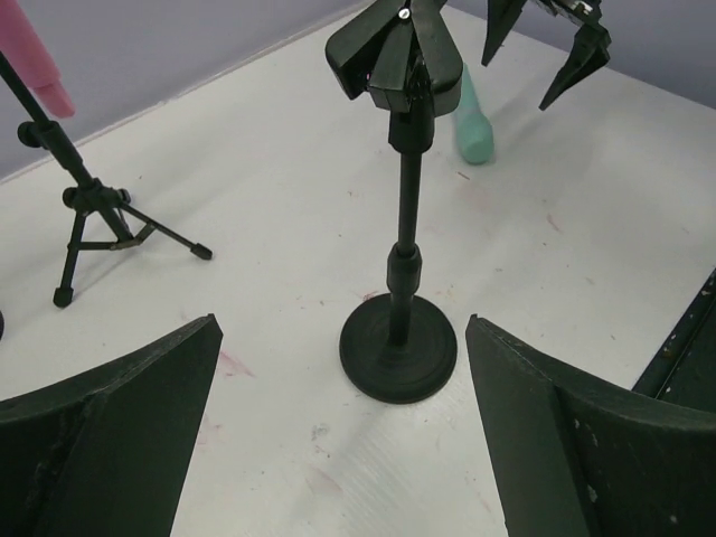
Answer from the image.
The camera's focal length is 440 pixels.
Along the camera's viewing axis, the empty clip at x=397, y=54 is 16cm out.
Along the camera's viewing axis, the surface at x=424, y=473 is 35cm out.
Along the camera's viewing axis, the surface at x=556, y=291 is 45cm out.
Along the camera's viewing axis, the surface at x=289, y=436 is 37cm out.
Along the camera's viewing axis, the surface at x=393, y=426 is 38cm out.
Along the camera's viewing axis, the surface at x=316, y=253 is 49cm out.
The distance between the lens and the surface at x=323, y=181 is 55cm.
